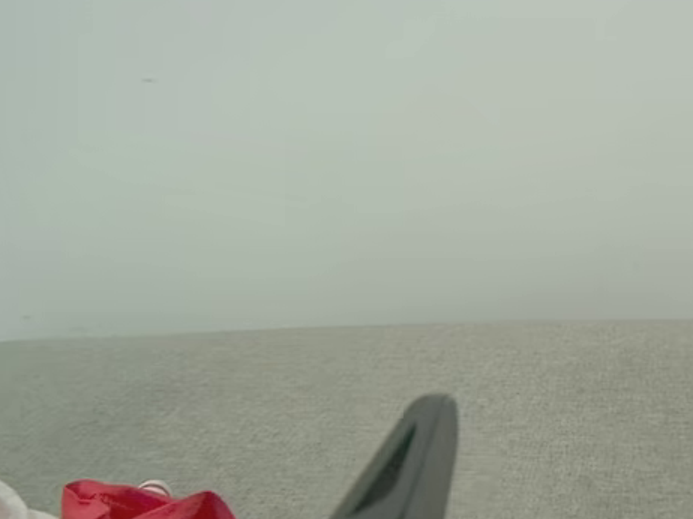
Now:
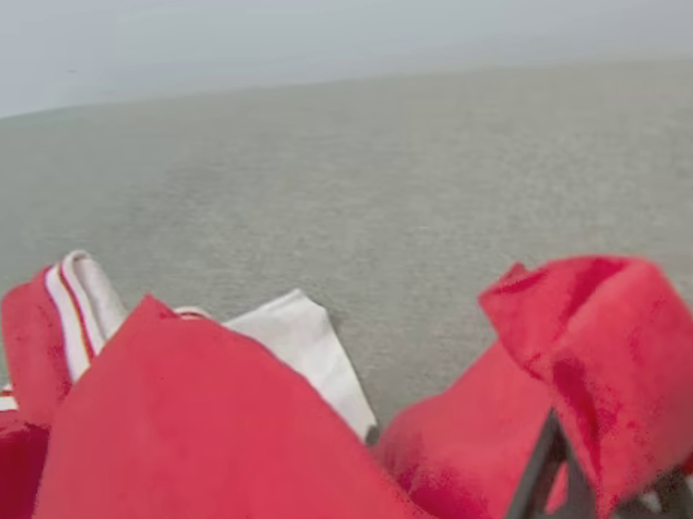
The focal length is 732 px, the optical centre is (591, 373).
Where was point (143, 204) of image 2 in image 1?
[104, 409]
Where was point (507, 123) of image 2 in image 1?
[440, 357]
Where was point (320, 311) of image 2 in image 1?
[268, 488]
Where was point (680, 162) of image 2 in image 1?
[579, 384]
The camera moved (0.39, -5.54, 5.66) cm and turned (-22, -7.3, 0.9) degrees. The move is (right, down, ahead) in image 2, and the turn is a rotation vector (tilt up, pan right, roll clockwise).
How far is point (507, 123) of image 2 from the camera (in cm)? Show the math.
In image 1: (440, 357)
Lens distortion: small
With the camera's turn undone = (440, 357) rotated by (22, 7.3, -0.9) degrees = (525, 63)
Shift in y = 63 - 123 = -60 px
Pixels from centre = 63 - 373 = -310 px
Depth = (focal length * move down - pixels from centre * move ahead) / shift = (732 * (-5.54) - (-310) * 5.66) / (-60) = (-4055.28 - (-1754.6)) / (-60) = -2300.68 / (-60) = 38.3 cm
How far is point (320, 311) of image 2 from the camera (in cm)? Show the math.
In image 1: (268, 488)
Lens distortion: small
With the camera's turn undone = (268, 488) rotated by (22, 7.3, -0.9) degrees = (371, 208)
Shift in y = 208 - 311 = -103 px
Pixels from centre = 208 - 373 = -165 px
Depth = (focal length * move down - pixels from centre * move ahead) / shift = (732 * (-5.54) - (-165) * 5.66) / (-103) = (-4055.28 - (-933.9)) / (-103) = -3121.38 / (-103) = 30.3 cm
